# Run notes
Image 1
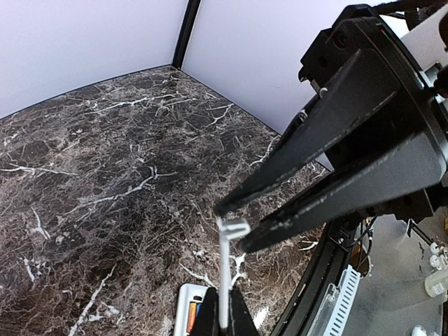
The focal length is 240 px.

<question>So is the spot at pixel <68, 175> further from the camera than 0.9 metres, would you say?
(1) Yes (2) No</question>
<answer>2</answer>
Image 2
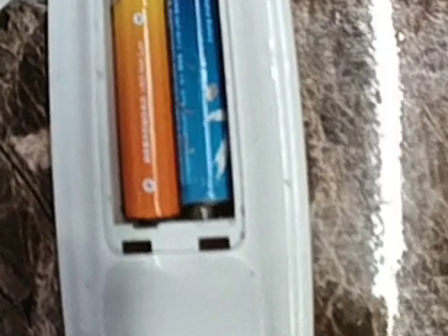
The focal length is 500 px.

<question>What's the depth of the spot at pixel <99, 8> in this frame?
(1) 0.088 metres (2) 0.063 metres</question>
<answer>1</answer>
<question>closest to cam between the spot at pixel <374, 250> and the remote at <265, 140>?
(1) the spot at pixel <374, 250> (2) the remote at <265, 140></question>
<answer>2</answer>
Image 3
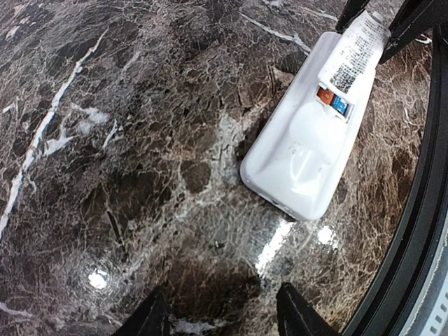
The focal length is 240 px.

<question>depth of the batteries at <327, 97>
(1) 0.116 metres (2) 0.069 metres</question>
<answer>1</answer>
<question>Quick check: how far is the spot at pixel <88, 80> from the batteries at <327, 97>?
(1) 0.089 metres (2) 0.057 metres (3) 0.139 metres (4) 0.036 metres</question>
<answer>3</answer>
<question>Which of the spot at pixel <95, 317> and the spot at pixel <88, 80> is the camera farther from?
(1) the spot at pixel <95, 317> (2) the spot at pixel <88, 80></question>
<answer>2</answer>
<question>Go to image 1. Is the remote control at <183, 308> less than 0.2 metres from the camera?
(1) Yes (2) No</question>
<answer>2</answer>
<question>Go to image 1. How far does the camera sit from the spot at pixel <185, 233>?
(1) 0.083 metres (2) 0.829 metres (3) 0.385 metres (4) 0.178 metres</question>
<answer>3</answer>
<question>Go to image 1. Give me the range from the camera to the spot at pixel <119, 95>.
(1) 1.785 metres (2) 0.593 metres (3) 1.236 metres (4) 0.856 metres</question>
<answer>2</answer>
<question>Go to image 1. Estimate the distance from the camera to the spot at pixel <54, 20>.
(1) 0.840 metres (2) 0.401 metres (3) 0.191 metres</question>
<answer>2</answer>
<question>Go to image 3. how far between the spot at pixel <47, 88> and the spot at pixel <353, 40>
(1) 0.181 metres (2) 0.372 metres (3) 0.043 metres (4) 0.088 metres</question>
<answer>1</answer>
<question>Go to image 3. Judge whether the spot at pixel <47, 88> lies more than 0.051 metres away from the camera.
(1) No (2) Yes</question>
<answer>2</answer>
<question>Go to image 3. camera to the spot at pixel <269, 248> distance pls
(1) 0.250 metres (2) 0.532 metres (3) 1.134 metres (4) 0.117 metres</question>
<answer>4</answer>
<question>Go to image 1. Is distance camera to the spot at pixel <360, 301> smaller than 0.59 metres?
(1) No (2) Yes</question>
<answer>2</answer>
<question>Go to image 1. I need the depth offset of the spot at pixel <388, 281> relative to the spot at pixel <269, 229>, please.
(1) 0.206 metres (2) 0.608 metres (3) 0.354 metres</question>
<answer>3</answer>
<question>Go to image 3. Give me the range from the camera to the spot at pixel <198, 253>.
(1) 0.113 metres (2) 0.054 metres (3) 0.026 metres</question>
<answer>1</answer>
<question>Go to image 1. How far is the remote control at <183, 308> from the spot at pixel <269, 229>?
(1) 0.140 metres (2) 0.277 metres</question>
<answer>2</answer>
